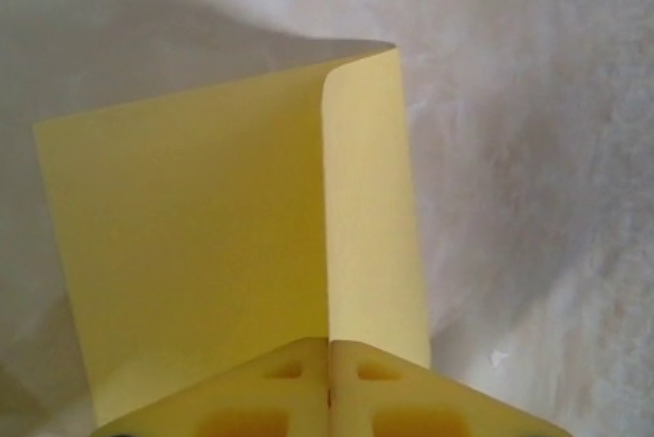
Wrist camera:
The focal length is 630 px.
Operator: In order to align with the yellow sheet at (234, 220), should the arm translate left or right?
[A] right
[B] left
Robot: [B]
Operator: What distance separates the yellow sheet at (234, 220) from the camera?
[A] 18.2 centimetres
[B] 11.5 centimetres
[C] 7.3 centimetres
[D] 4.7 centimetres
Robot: [B]
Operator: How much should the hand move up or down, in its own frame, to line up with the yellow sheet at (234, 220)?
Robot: Up by 0.9 centimetres.
